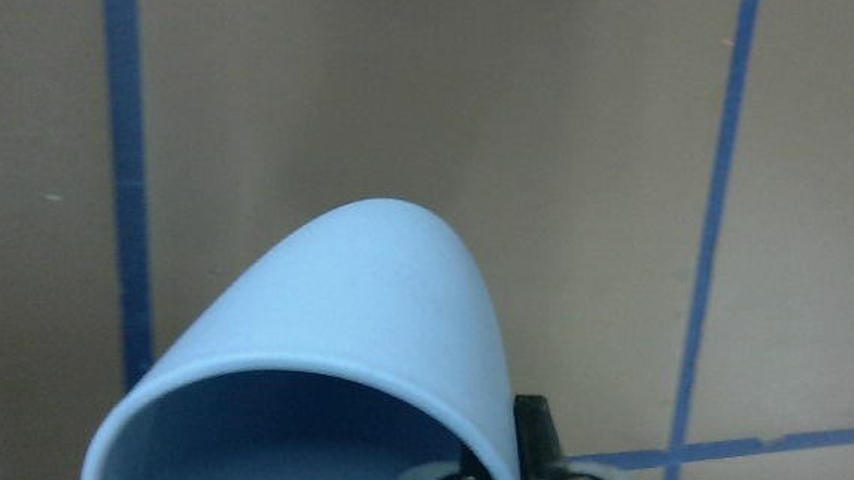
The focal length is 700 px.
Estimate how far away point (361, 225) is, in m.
0.17
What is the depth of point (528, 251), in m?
0.27
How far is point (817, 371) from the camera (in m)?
0.32
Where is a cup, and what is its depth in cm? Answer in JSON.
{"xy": [345, 368], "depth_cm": 11.3}
